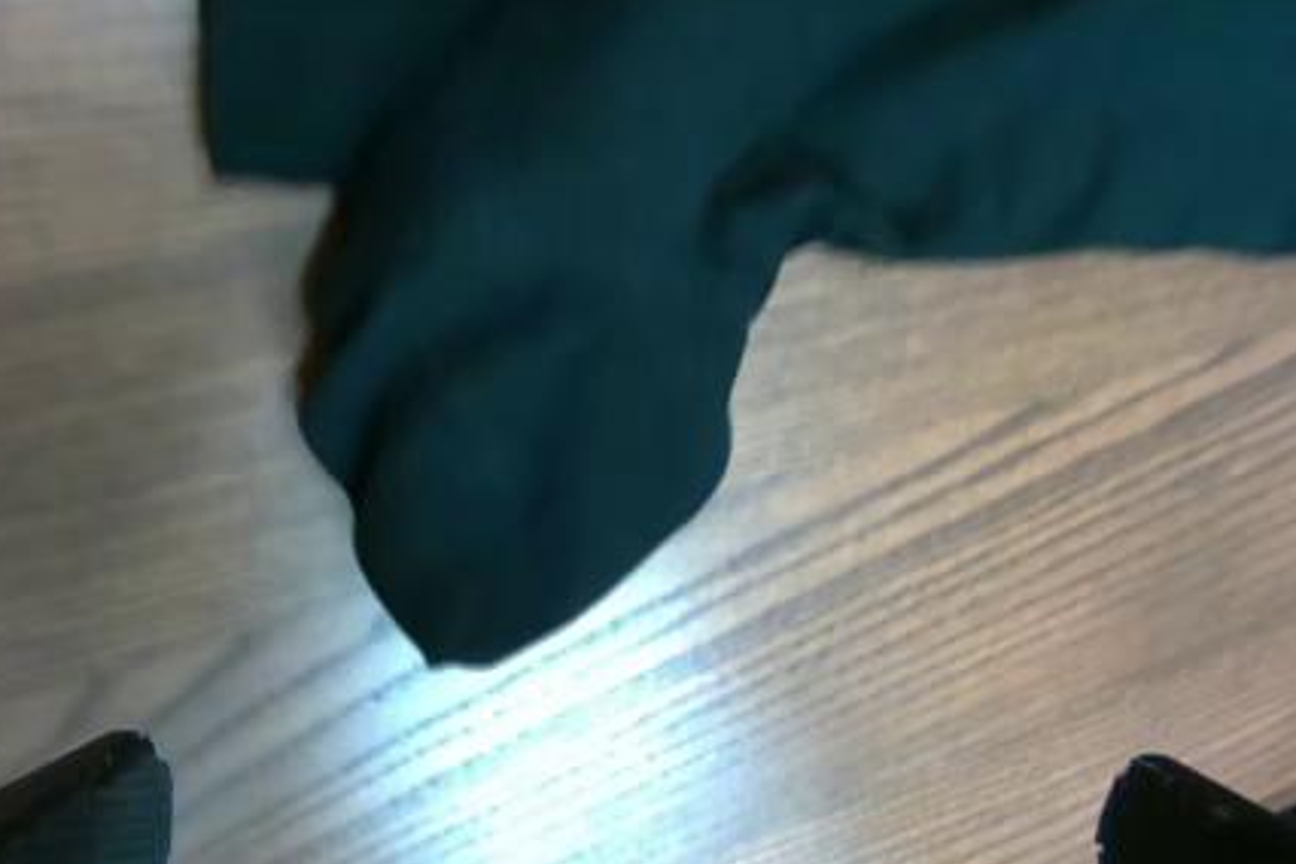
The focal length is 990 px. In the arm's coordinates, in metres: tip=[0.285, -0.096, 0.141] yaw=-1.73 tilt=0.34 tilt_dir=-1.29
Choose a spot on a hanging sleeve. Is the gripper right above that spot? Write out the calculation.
Hanging sleeve: pixel (533, 439)
Spot straight below the gripper: (444, 399)
Error right in the picture ≈ 0.021 m
Error up in the picture ≈ -0.013 m
Picture right, in the arm's axes = (cos(yaw), sin(yaw)) = (cos(-1.73), sin(-1.73)) = (-0.159, -0.987)
Picture up, in the arm's axes = (-sin(yaw), cos(yaw)) = (0.987, -0.159)
Move = error right * picture right + error up * picture up = 0.021 * (-0.159, -0.987) + (-0.013) * (0.987, -0.159) = (-0.016, -0.019) m
New position = tip + move = (0.285, -0.096) + (-0.016, -0.019) = (0.269, -0.115) m
Distance to move = sqrt((-0.016)^2 + (-0.019)^2) = 0.025 m
Lined up (within 0.02 m)? 0.025 >= 0.02, so no
